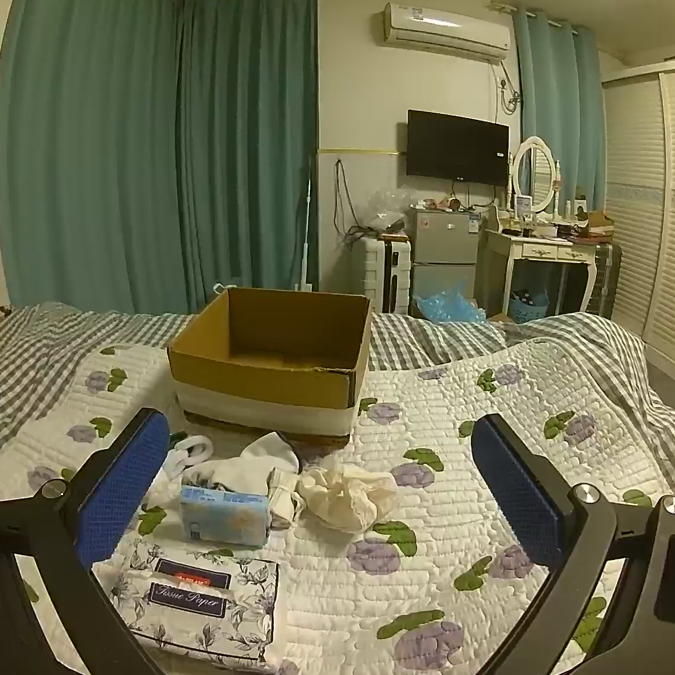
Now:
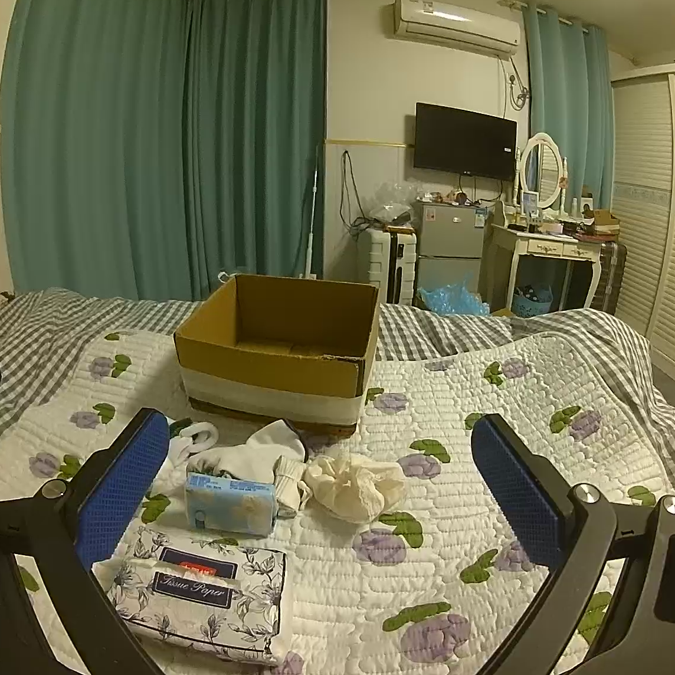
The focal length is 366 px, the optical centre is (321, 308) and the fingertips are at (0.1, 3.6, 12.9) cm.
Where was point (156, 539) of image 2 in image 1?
[151, 551]
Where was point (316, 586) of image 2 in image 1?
[310, 595]
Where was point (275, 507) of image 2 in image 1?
[269, 518]
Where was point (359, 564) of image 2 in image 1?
[353, 573]
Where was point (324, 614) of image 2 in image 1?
[319, 623]
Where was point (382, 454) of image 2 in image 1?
[376, 464]
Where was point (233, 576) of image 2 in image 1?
[227, 586]
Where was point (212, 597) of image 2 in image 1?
[206, 607]
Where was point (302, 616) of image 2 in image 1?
[297, 625]
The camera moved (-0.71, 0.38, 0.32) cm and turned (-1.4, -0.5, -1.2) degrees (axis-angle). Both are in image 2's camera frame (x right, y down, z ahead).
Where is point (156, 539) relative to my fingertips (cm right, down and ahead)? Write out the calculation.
Same point in image 1: (151, 551)
Lens distortion: too large to triangulate
Depth by eye ≈ 20.2 cm
Right of the camera ≈ -11.8 cm
Down from the camera ≈ 16.5 cm
From the fingertips = (right, down, depth) − fingertips = (-11.8, 16.5, 20.2) − (0.1, 3.6, 12.9) = (-11.9, 12.9, 7.3) cm
Between the fingers? no
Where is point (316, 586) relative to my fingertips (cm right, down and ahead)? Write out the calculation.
Same point in image 1: (310, 595)
Lens distortion: too large to triangulate
Depth by eye ≈ 22.0 cm
Right of the camera ≈ -0.4 cm
Down from the camera ≈ 21.2 cm
From the fingertips = (right, down, depth) − fingertips = (-0.4, 21.2, 22.0) − (0.1, 3.6, 12.9) = (-0.5, 17.6, 9.1) cm
Between the fingers? no
